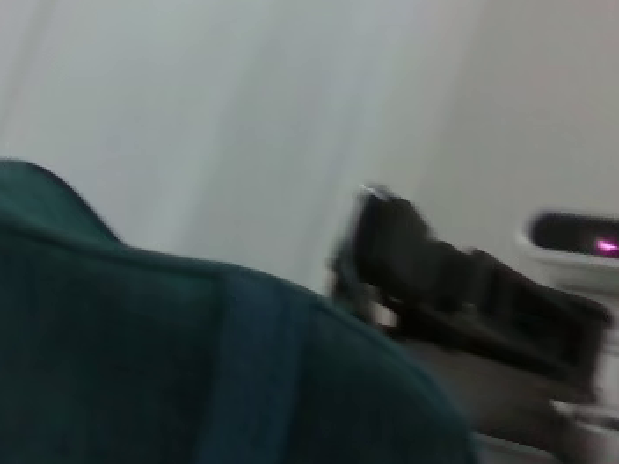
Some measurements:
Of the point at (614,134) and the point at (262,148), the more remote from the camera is the point at (614,134).
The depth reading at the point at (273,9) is 98 cm.
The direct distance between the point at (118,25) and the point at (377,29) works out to 55 cm.
